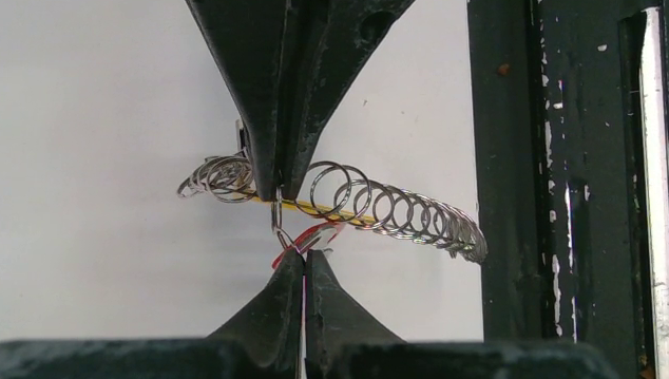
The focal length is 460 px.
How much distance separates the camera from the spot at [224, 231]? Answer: 34.2 centimetres
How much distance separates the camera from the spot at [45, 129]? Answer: 40.2 centimetres
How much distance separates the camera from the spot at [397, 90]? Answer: 30.6 centimetres
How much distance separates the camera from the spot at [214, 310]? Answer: 34.3 centimetres
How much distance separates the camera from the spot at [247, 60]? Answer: 10.1 centimetres
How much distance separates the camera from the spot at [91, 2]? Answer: 38.9 centimetres
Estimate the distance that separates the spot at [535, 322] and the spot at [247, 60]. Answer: 25.3 centimetres
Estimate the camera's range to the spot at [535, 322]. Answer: 28.0 centimetres
